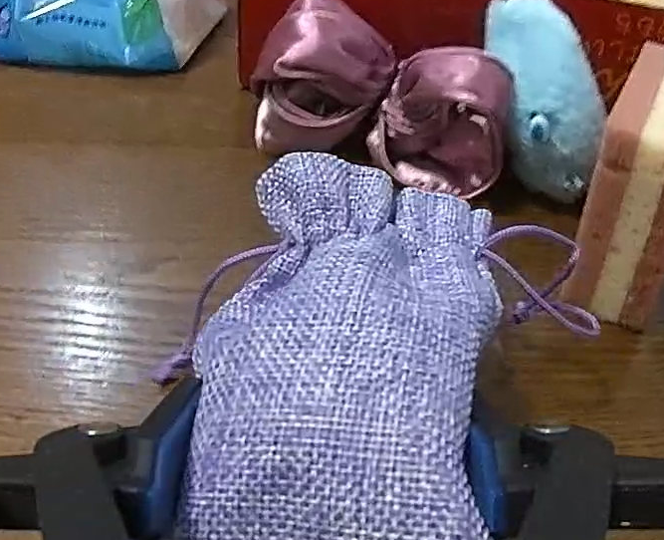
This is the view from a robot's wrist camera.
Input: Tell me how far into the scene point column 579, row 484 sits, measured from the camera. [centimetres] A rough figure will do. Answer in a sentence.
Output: It's 9 centimetres away.
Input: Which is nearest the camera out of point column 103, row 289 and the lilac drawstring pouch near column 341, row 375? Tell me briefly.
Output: Should be the lilac drawstring pouch near column 341, row 375.
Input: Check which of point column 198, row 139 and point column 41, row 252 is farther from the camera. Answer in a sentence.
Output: Point column 198, row 139 is further.
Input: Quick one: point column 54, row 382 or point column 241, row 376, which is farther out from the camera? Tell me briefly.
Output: Probably point column 54, row 382.
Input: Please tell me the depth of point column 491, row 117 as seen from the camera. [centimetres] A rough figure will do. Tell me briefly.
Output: Roughly 26 centimetres.
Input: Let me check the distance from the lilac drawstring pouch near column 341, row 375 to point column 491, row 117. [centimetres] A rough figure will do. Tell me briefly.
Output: Estimated: 17 centimetres.
